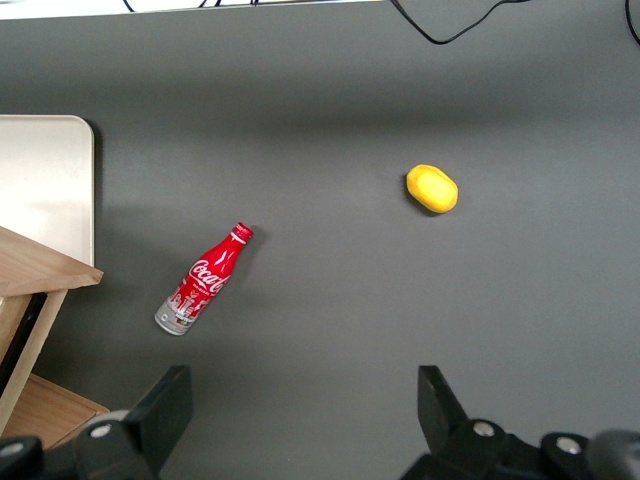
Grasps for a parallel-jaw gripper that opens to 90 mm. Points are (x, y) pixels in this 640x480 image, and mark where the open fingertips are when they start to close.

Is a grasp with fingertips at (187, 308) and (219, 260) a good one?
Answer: No

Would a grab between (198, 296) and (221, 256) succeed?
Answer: No

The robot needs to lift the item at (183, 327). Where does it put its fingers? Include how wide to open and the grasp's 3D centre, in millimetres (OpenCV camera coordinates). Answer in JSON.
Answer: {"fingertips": [[191, 261], [228, 291]], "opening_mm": 72, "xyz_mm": [-175, 55, 588]}

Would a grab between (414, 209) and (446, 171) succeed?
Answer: Yes

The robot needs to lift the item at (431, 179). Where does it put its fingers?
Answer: [[413, 207], [446, 171]]

